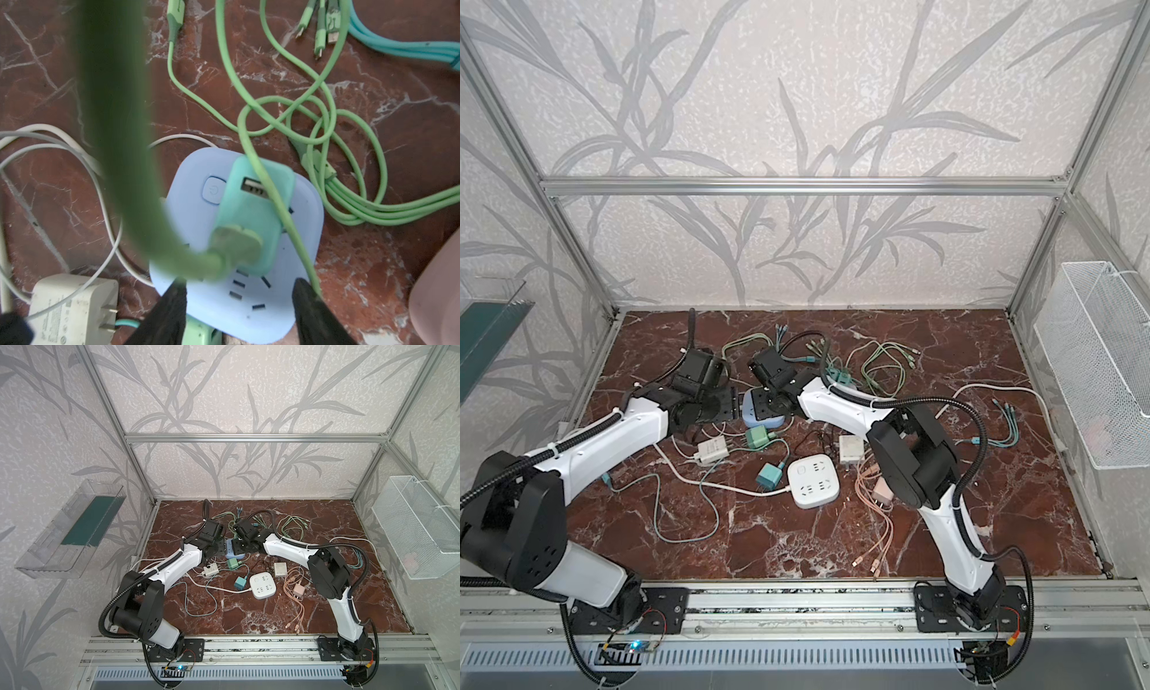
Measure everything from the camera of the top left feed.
Input: Do you think the teal plug near column 252, row 215 or the blue socket near column 194, row 228 is closer to the camera?
Output: teal plug
Input: Find the depth of the spot at pixel column 164, row 188. Give it in centimetres. Leave out the unit.
Output: 17.3
Input: Does the spot at pixel column 103, row 143 appear deeper in the image than the spot at pixel column 351, row 271?
Output: yes
Input: Estimate depth: the spot at pixel column 69, row 229. Give it in centimetres. Leave out the unit.
Output: 19.4
